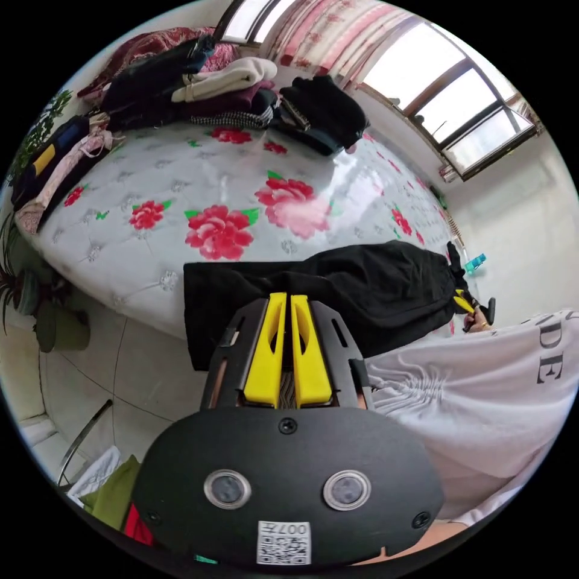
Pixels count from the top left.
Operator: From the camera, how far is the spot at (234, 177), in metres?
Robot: 0.312
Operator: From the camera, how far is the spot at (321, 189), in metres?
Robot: 0.405
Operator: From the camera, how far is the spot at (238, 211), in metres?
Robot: 0.292
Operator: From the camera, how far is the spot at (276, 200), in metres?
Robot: 0.333
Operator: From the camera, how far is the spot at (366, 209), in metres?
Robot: 0.464
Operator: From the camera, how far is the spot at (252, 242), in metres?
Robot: 0.287
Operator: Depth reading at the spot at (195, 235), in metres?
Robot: 0.249
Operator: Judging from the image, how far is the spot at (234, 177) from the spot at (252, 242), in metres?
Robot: 0.178
